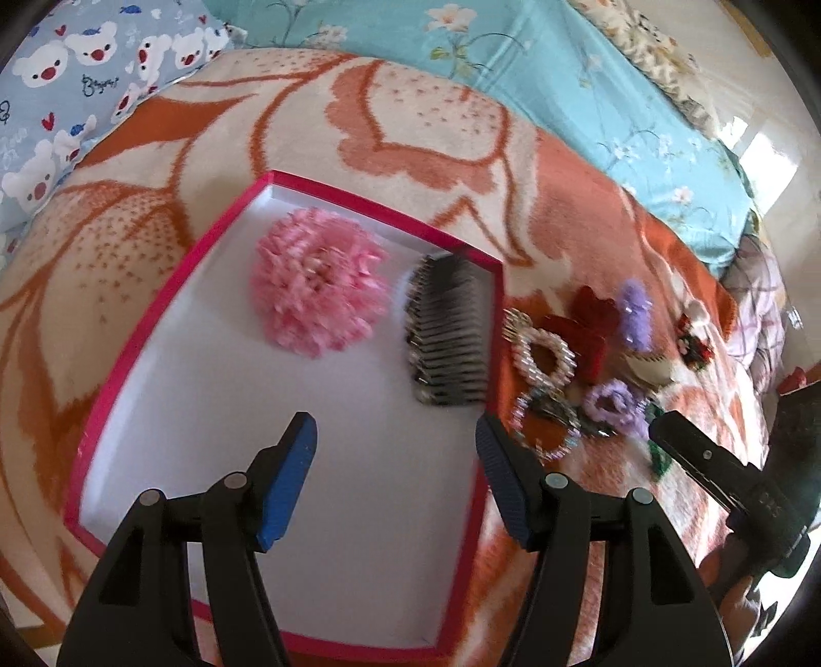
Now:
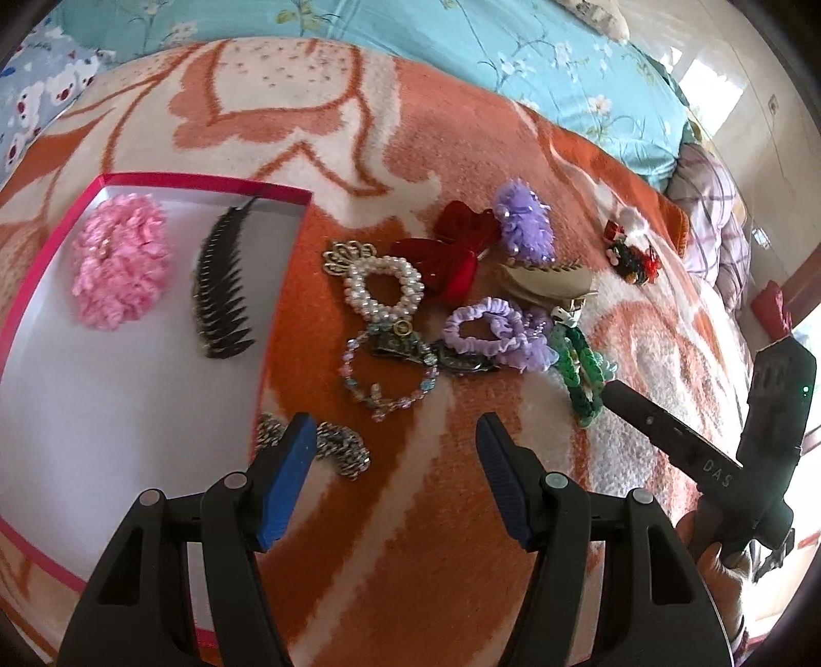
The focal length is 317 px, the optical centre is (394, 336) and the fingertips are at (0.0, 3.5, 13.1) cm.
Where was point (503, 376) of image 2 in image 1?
[614, 439]
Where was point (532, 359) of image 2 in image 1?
[638, 430]
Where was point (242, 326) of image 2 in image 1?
[473, 386]
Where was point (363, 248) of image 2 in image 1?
[522, 317]
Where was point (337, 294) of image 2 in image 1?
[509, 357]
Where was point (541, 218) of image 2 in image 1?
[647, 315]
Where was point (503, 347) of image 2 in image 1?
[623, 420]
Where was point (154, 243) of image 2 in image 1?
[372, 279]
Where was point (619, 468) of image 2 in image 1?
[672, 516]
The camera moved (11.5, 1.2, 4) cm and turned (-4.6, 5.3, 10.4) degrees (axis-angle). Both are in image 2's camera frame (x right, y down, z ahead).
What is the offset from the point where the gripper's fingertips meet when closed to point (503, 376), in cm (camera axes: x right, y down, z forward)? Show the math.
In image 1: (614, 439)
Lens distortion: too large to triangulate
Depth ≈ 20.8 cm
Right of the camera ≈ 7.4 cm
Down from the camera ≈ 2.7 cm
Offset = (right, down, depth) − fingertips = (7.4, 2.7, 20.8) − (0.0, 3.5, 13.1) = (7.4, -0.8, 7.7) cm
Between the fingers? no
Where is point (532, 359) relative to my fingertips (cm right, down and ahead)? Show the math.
In image 1: (638, 430)
Lens distortion: too large to triangulate
Depth ≈ 19.2 cm
Right of the camera ≈ 9.0 cm
Down from the camera ≈ 1.5 cm
Offset = (right, down, depth) − fingertips = (9.0, 1.5, 19.2) − (0.0, 3.5, 13.1) = (9.0, -2.0, 6.1) cm
Between the fingers? no
